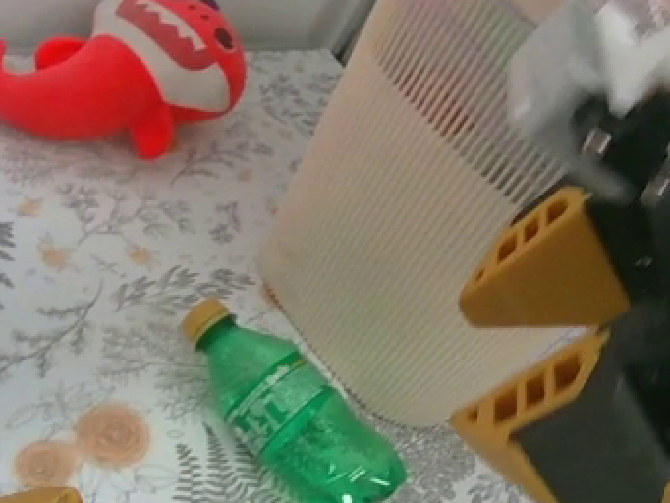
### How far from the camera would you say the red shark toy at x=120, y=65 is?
55.7 centimetres.

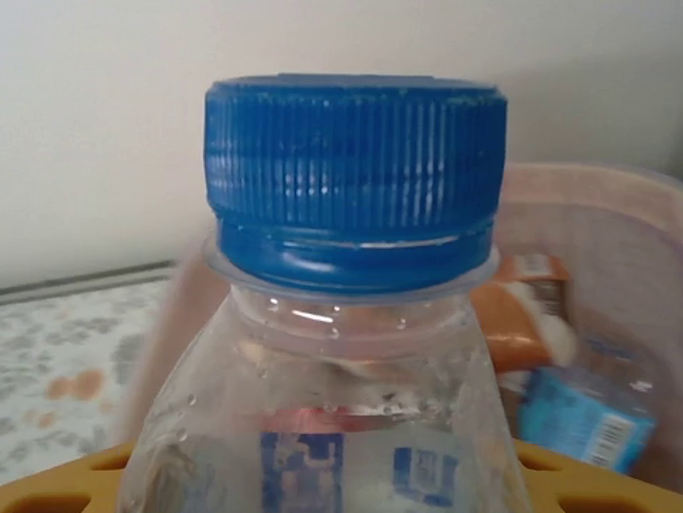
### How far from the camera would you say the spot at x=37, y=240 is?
70.4 centimetres.

